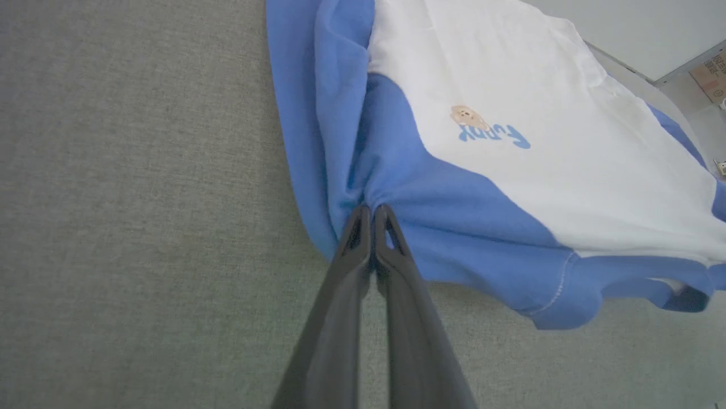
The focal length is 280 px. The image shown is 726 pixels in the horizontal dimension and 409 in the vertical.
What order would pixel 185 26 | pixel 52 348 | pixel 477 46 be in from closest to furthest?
pixel 52 348
pixel 185 26
pixel 477 46

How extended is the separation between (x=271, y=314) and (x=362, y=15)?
0.199 meters

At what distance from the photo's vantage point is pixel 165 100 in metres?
0.150

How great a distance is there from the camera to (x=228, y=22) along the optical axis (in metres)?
0.178

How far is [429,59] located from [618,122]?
24.4 centimetres

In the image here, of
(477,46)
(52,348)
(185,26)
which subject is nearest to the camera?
(52,348)

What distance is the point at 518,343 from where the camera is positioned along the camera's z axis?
0.669ft

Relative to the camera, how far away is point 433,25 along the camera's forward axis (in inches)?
9.32

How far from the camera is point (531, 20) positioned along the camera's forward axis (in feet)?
1.067

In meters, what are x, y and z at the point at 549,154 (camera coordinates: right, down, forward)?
(0.156, -0.033, 0.228)

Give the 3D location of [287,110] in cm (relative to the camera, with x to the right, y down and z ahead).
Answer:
(-4.2, -4.9, 16.2)

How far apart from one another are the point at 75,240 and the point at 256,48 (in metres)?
0.142

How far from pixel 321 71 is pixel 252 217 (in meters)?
0.087

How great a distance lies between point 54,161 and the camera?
12.4 centimetres

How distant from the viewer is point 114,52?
0.149m

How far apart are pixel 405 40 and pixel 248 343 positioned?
217 mm

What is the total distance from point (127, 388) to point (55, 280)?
0.183 ft

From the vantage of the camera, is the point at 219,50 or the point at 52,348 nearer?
the point at 52,348

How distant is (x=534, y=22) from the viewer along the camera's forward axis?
1.067 ft

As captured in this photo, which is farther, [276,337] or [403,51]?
[403,51]

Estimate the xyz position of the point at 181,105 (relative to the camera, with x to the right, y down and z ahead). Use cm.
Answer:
(-9.9, -4.9, 15.3)

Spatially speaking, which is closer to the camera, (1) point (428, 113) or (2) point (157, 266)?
(2) point (157, 266)

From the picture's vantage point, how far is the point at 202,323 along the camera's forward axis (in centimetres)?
13.3
